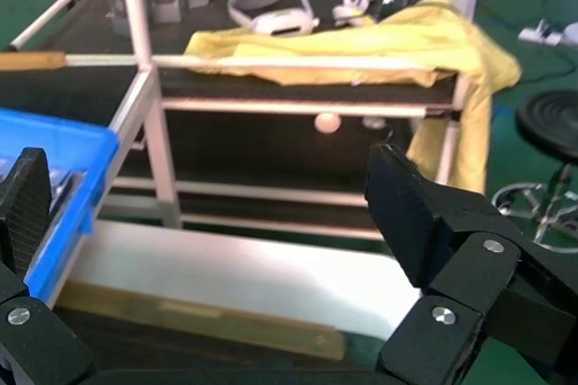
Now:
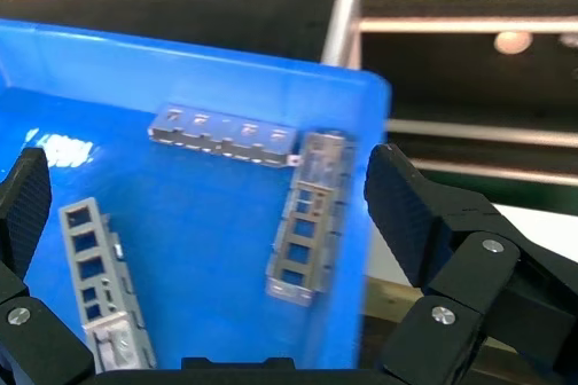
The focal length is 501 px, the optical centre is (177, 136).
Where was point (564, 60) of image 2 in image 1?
[364, 137]
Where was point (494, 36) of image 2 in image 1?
[313, 117]
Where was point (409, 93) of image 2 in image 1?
[246, 162]
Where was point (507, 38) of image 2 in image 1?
[324, 119]
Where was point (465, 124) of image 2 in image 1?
[289, 188]
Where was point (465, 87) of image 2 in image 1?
[291, 158]
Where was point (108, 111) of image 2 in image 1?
out of view
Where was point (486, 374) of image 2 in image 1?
[220, 358]
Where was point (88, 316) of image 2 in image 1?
out of view
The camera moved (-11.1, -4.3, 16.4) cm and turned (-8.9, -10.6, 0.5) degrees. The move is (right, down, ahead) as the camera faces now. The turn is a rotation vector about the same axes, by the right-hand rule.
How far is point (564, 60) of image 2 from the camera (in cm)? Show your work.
In image 1: (364, 137)
Lens distortion: small
Without the rotation = (364, 137) rotated by (8.9, 10.6, -0.5) degrees = (482, 52)
Parallax in x = 482 - 564 = -82 px
Pixels from centre = 482 - 177 = 305 px
Depth = (focal length · move right - pixels from centre · move ahead) / parallax = (501 · (-11.1) - 305 · 16.4) / (-82) = (-5561.1 - 5002) / (-82) = -10563.1 / (-82) = 128.8 cm
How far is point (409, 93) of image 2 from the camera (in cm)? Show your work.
In image 1: (246, 162)
Lens distortion: small
Without the rotation = (246, 162) rotated by (8.9, 10.6, -0.5) degrees = (345, 82)
Parallax in x = 345 - 409 = -64 px
Pixels from centre = 345 - 177 = 168 px
Depth = (focal length · move right - pixels from centre · move ahead) / parallax = (501 · (-11.1) - 168 · 16.4) / (-64) = (-5561.1 - 2755.2) / (-64) = -8316.3 / (-64) = 129.9 cm
